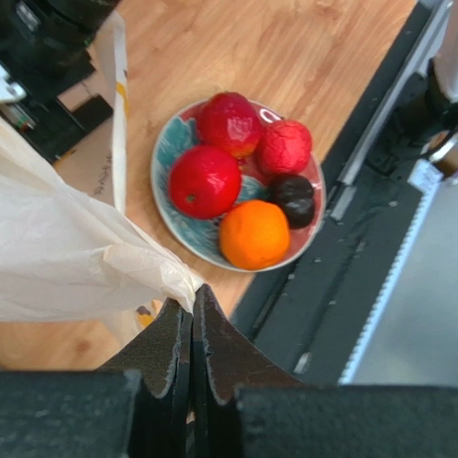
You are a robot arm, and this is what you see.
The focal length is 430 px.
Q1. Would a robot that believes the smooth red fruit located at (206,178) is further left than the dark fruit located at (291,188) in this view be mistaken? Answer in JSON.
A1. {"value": "no"}

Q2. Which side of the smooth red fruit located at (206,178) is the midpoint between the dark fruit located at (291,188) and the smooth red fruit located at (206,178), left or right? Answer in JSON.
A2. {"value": "right"}

